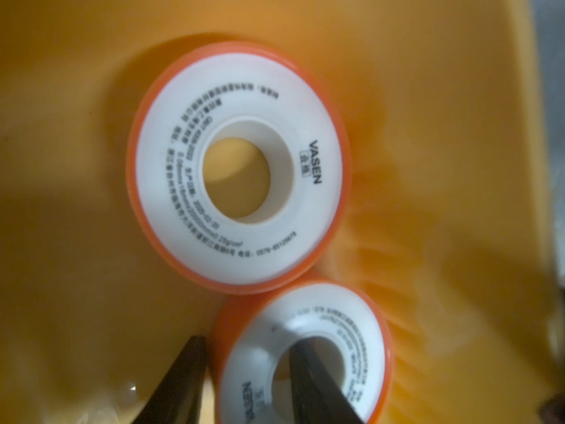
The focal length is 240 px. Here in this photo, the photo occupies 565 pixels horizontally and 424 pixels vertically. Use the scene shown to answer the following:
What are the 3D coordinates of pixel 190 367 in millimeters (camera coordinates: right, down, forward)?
(-29, 46, 71)

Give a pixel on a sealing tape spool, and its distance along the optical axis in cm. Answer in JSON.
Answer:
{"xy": [361, 353], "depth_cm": 9.0}

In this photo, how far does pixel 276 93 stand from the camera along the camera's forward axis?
0.075 meters

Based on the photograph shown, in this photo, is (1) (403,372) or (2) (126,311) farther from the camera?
(1) (403,372)

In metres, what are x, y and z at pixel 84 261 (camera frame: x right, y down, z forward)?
(-0.070, 0.017, 0.076)

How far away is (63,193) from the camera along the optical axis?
7.2 cm

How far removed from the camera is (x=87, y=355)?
3.05 inches

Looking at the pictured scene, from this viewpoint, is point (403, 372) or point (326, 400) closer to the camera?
point (326, 400)

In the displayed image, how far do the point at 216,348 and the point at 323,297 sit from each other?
4.2cm

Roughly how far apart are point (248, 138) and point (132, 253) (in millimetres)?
59

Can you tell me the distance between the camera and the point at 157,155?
0.208ft

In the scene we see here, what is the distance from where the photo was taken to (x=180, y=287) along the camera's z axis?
0.291 feet

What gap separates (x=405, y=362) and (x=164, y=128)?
0.122 m

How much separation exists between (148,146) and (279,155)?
0.043 m

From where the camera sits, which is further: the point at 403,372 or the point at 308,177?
the point at 403,372

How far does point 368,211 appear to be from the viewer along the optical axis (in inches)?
3.86

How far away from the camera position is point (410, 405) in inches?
4.21

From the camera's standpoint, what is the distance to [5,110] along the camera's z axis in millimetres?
65
